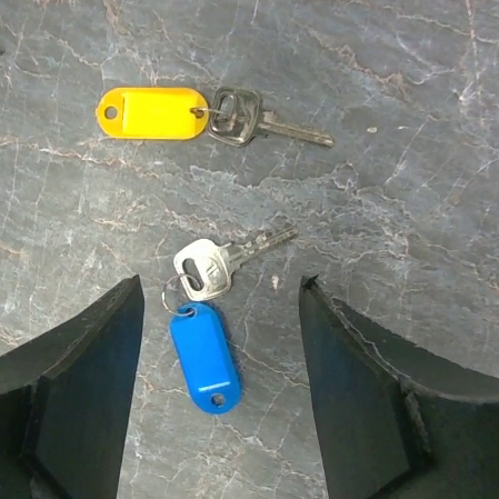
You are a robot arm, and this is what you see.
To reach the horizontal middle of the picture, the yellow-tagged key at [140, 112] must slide right.
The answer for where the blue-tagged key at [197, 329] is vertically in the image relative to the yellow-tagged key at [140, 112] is down.
